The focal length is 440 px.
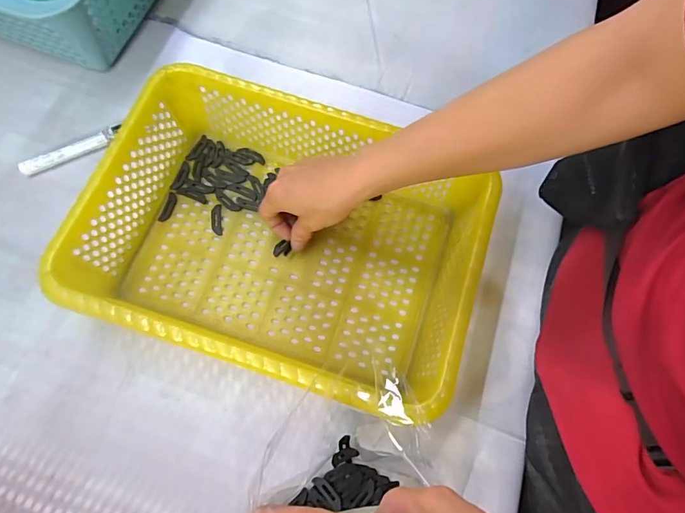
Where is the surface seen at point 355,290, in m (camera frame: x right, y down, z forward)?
(0.013, 0.036, 0.458)

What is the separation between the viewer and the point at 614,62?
0.27 metres

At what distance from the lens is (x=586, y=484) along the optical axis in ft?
1.08

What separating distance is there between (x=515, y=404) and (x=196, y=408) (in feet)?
1.00

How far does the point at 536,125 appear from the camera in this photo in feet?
1.01

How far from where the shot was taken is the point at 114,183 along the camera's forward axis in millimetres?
413

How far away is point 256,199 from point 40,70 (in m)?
0.32

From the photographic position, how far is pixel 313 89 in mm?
548

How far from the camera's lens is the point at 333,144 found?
1.513 feet

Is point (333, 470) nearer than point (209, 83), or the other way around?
point (333, 470)

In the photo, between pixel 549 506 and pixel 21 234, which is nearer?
pixel 549 506

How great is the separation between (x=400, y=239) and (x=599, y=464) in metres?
0.27

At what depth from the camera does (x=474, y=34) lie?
1.889 ft

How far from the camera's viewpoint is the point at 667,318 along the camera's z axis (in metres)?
0.26

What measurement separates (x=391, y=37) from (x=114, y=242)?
1.369 feet

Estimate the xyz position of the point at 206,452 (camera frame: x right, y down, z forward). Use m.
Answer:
(-0.126, 0.181, 0.406)

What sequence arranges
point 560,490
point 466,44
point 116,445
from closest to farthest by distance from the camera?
1. point 560,490
2. point 116,445
3. point 466,44

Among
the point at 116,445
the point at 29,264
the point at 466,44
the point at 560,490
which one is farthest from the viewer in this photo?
the point at 466,44

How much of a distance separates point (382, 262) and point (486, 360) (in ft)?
0.47

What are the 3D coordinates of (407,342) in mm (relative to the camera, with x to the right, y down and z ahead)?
(66, 87, 440)

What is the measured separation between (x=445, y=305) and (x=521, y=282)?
111 mm

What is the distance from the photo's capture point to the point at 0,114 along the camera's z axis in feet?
1.70

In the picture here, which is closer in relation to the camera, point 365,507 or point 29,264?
point 365,507
